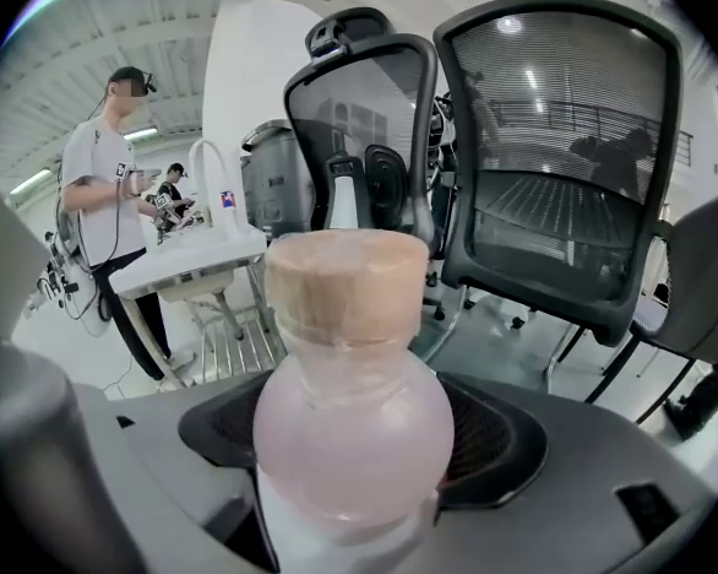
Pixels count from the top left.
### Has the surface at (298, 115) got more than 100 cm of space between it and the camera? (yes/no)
no

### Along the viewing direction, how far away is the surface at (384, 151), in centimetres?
Close to 45.2 cm.

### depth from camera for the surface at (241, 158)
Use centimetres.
Somewhere near 97.5 cm.

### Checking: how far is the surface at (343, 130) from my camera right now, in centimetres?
The camera is 45.2 cm from the surface at (343, 130).

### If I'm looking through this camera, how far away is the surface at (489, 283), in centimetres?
Estimated at 35.6 cm.

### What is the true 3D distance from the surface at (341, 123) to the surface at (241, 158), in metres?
Looks like 0.987 m.

